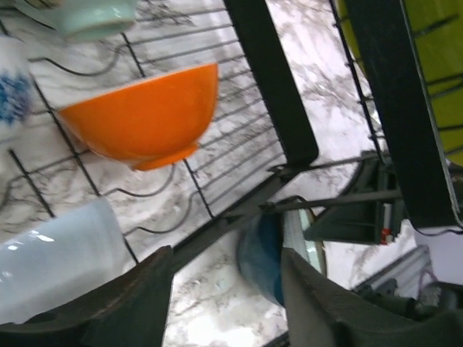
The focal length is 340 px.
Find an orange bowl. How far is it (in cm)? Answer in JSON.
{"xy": [148, 124], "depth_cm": 20.9}
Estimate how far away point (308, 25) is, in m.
0.55
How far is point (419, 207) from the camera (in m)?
0.15
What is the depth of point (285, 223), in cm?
35.0
